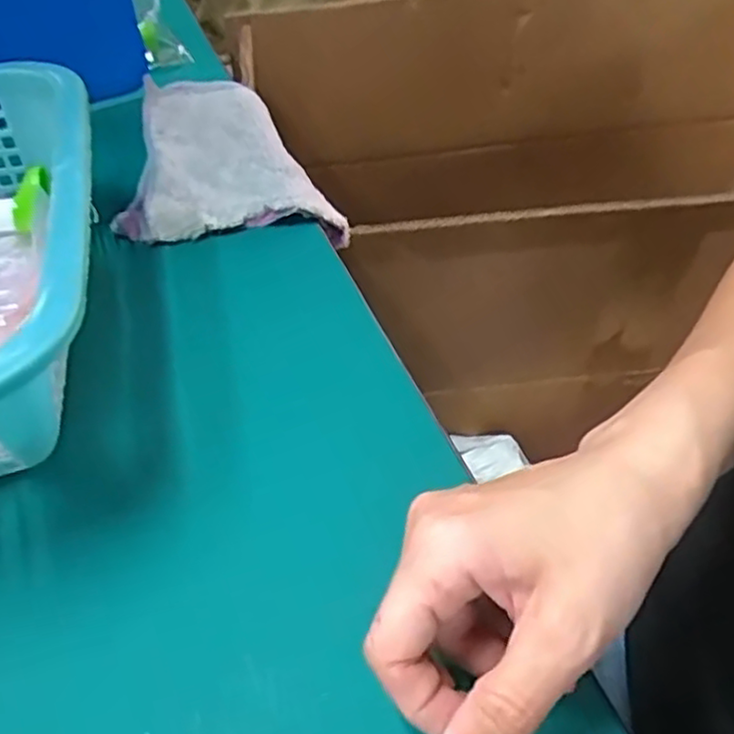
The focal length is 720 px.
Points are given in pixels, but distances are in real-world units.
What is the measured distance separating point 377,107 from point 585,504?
66.6 centimetres

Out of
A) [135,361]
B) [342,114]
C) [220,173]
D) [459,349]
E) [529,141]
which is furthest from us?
[529,141]

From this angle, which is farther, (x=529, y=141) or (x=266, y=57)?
(x=529, y=141)

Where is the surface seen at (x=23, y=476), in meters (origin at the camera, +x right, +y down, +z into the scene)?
(-0.152, 0.048, 0.316)

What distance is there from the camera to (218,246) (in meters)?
0.43

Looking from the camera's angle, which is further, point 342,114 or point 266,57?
point 342,114

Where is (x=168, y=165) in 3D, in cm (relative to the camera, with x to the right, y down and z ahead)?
(-13.2, -13.3, 47.4)

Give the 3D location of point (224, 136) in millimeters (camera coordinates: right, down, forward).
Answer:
(-99, -160, 497)

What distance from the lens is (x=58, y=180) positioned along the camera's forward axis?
32.5cm

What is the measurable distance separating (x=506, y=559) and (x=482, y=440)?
1.351 feet

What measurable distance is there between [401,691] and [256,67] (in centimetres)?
62.7

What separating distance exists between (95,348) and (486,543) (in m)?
0.24

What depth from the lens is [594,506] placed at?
21.8 cm

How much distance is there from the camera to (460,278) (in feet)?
1.67

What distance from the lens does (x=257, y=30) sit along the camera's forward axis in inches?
27.34

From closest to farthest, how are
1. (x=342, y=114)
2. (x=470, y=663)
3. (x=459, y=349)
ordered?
(x=470, y=663) → (x=459, y=349) → (x=342, y=114)

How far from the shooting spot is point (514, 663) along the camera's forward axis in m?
0.20

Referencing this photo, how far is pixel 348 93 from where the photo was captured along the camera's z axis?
2.512ft

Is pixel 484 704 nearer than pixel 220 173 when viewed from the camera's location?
Yes

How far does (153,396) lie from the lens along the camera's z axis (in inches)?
14.78

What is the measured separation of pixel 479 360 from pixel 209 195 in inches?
9.82

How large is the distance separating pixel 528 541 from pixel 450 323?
0.34 meters

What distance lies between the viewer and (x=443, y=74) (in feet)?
2.60
